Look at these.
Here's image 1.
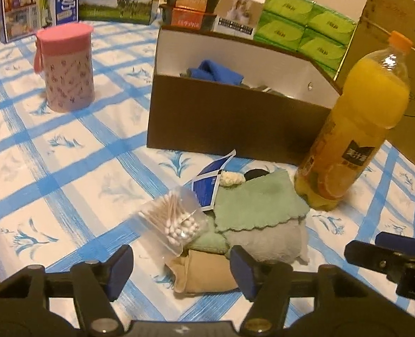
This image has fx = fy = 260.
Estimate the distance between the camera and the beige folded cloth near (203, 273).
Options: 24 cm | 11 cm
24 cm
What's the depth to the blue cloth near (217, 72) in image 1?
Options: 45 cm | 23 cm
45 cm
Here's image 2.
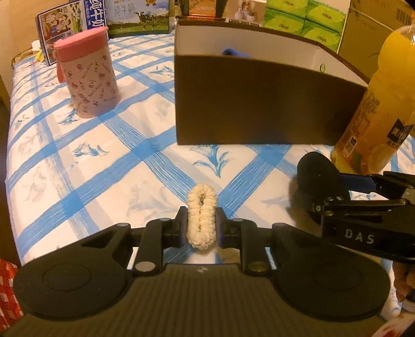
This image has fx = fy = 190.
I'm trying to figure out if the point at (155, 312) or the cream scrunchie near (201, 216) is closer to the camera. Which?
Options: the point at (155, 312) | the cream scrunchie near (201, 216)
the point at (155, 312)
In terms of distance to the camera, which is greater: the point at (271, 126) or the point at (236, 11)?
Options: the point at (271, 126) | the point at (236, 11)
the point at (236, 11)
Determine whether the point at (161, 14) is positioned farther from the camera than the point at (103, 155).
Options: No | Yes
Yes
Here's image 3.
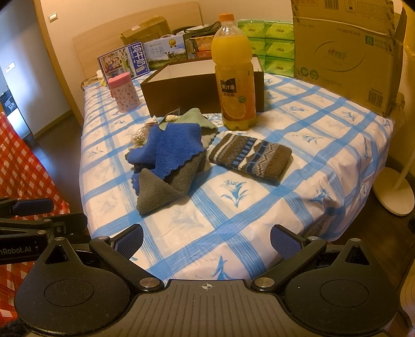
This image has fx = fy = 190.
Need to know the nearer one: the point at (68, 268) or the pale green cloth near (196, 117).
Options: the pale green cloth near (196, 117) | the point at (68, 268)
the point at (68, 268)
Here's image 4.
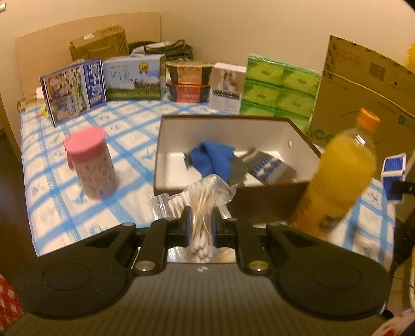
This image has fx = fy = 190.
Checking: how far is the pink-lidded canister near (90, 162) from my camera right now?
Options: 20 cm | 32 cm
32 cm
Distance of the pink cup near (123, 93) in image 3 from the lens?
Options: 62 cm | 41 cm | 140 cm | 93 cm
62 cm
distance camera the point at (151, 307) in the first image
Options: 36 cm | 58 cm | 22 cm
22 cm
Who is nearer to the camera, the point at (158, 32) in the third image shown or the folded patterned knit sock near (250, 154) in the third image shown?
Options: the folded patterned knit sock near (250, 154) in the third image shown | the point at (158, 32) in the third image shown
the folded patterned knit sock near (250, 154) in the third image shown
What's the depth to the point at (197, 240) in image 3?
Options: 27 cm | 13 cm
27 cm
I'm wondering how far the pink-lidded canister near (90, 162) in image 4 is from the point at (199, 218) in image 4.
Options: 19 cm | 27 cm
27 cm
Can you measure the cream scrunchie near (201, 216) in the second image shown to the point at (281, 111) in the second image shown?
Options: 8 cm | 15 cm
15 cm
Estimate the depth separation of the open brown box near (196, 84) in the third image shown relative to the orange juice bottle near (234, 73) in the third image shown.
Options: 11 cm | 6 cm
11 cm
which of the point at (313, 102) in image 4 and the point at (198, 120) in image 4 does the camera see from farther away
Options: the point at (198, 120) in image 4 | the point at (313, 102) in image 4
the point at (313, 102) in image 4
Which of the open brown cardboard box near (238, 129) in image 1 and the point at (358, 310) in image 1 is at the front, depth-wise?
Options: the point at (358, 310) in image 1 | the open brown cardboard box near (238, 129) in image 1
the point at (358, 310) in image 1
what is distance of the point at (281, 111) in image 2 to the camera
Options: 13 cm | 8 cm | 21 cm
21 cm
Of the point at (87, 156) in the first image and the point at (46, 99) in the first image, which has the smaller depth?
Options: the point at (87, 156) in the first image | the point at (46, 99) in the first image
the point at (87, 156) in the first image
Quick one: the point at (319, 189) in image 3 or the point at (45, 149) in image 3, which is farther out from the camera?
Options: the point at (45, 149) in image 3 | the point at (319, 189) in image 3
the point at (45, 149) in image 3
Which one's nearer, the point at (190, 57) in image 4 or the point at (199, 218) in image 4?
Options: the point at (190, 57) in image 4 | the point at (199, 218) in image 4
the point at (199, 218) in image 4
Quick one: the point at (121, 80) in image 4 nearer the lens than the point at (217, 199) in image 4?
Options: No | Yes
No
